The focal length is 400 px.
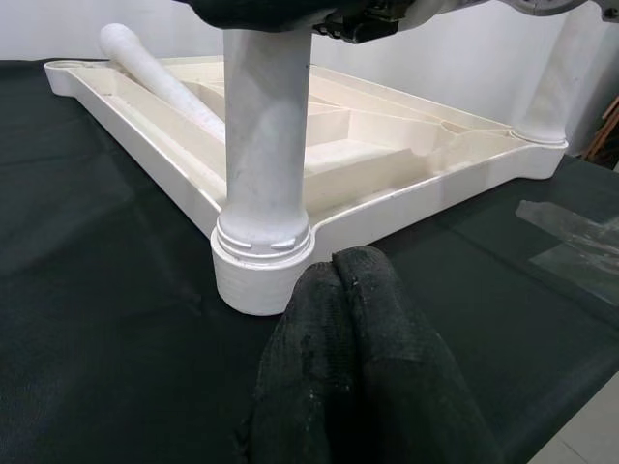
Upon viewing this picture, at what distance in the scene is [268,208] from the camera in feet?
0.656

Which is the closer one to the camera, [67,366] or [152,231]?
[67,366]

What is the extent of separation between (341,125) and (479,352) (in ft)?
1.050

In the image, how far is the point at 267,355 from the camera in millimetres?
73

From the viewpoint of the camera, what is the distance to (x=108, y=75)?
48.7cm

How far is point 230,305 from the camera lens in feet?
0.747

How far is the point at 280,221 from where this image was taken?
0.674 ft

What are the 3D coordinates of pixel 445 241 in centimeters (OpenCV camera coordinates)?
(10.3, 0.7, 30.8)

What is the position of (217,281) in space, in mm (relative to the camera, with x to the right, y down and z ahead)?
(-57, 29, 233)

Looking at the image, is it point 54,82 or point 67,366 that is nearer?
point 67,366

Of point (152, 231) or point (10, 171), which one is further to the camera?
point (10, 171)

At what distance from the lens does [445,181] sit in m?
0.314

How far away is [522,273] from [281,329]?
263mm

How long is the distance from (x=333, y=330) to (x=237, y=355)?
0.149 meters

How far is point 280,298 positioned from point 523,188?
31.1 centimetres

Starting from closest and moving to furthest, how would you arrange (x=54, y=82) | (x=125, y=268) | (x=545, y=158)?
(x=125, y=268)
(x=545, y=158)
(x=54, y=82)

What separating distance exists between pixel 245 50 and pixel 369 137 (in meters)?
0.325

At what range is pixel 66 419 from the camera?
16.8 cm

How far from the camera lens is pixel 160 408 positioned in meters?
0.175

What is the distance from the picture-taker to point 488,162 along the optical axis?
0.357 metres

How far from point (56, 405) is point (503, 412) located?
207 mm

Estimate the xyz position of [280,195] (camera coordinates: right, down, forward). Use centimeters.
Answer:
(-1.7, -1.8, 19.8)

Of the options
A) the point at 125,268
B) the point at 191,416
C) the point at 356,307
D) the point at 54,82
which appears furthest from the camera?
the point at 54,82
